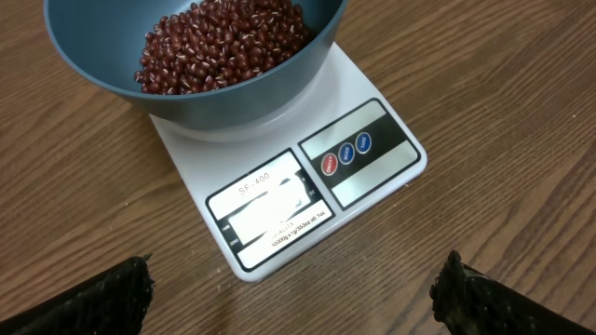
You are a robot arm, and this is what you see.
In the left-right direction, the bowl at <98, 29> is displaced from the claw by 125 millimetres left.
Looking down the gripper's axis, the fingertips are behind the scale at <284, 175> by 111 millimetres.
The display at <267, 208> lies roughly 105 millimetres from the fingertips.
The bowl at <98, 29> lies ahead of the gripper tips, along the gripper axis, by 135 millimetres.
Measured left/right from the fingertips, the scale at <284, 175> sits 9 millimetres left.
